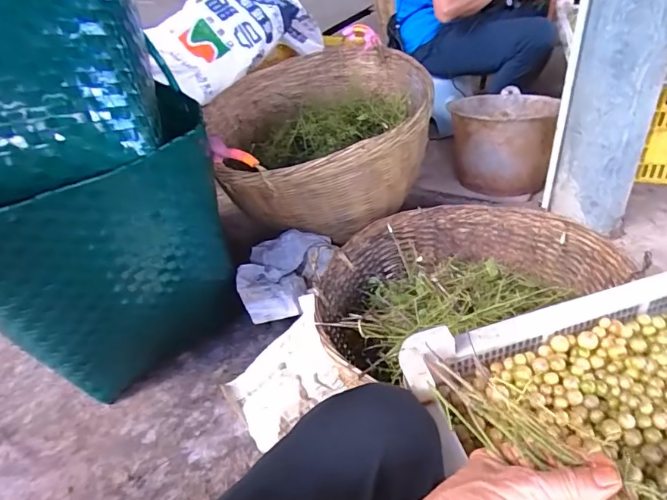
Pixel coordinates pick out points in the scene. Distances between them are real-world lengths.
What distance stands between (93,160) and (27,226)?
0.367 feet

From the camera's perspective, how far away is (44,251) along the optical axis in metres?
0.639

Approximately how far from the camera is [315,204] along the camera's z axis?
100.6 centimetres

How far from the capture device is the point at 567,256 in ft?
2.887

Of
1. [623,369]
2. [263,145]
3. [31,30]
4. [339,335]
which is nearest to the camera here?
[623,369]

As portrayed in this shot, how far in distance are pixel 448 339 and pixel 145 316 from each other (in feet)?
1.913

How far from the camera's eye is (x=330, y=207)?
1.022 m

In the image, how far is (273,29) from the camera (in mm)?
1248

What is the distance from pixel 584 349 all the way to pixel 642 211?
3.065 ft

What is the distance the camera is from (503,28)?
1247 mm

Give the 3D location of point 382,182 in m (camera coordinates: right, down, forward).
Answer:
(0.110, -0.149, 1.018)

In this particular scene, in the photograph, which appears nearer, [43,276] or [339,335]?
[43,276]

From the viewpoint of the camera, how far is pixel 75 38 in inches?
22.79

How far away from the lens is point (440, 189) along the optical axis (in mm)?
1364

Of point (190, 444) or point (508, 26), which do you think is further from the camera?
point (508, 26)

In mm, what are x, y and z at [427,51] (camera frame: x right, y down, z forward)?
(284, -598, 1377)

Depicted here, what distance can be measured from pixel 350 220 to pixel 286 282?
0.209 metres

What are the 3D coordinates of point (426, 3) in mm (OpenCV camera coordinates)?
(261, -690, 1275)

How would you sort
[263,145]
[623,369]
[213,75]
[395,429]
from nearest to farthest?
[395,429] → [623,369] → [263,145] → [213,75]

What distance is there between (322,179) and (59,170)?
0.460 m

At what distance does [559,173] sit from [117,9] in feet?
3.198

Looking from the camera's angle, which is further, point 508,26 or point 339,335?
point 508,26

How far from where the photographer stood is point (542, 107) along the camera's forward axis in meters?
1.362
